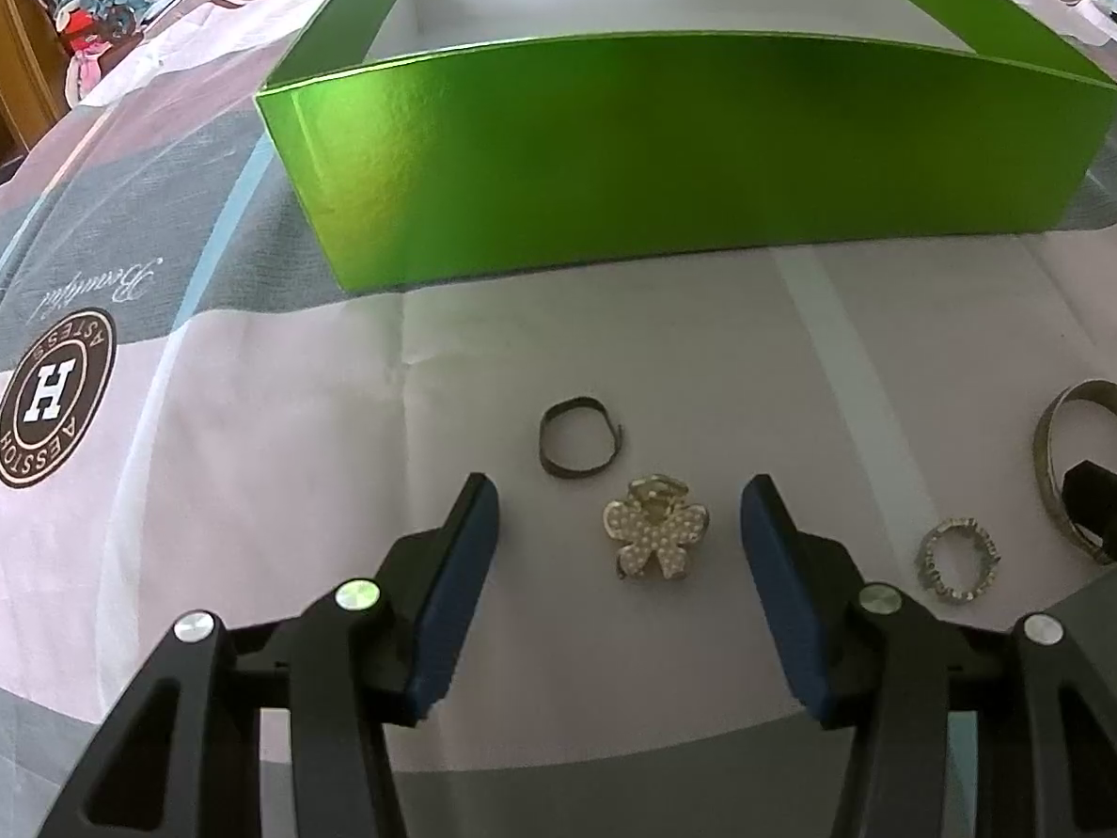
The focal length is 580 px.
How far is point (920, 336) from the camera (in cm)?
15.8
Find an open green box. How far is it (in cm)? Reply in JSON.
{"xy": [684, 149], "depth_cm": 14.2}
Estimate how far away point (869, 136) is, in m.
0.145
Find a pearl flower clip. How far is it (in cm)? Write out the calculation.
Pixel: (657, 529)
Edge pixels: (602, 524), (707, 529)
Size in the image = sqrt((707 - 602)**2 + (529 - 524)**2) = 105 px
Actual size ~ 2.2 cm
Depth = focal length * actual size / size in the image = 580 * 2.2 / 105 = 12.2 cm
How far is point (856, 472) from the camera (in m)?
0.132
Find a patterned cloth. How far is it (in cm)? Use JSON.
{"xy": [176, 459], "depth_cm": 12.7}
